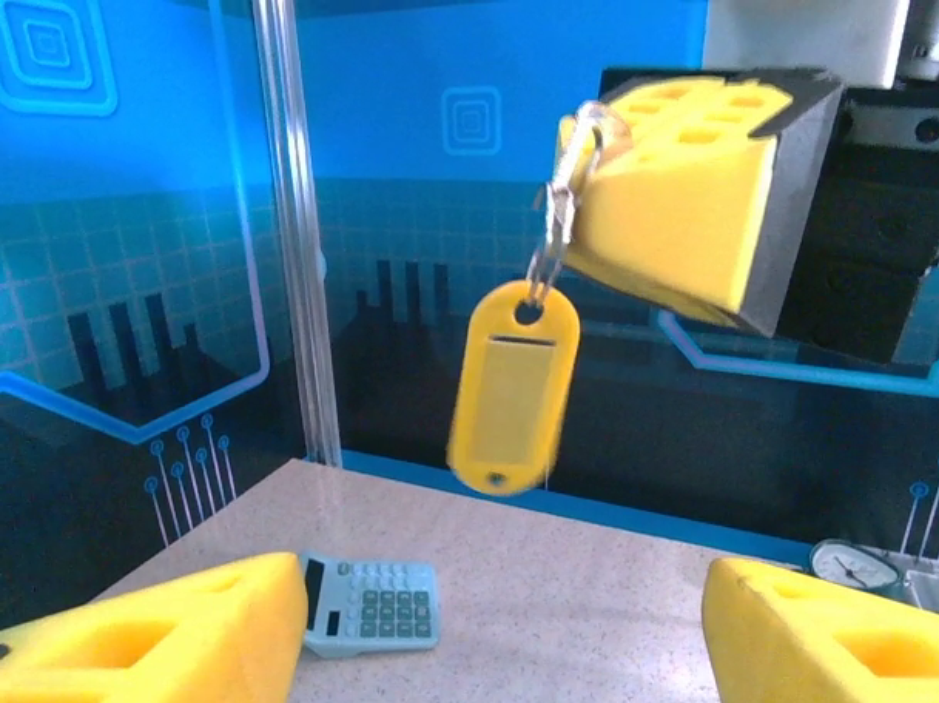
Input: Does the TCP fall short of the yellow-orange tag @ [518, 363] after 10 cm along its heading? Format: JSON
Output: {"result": false}
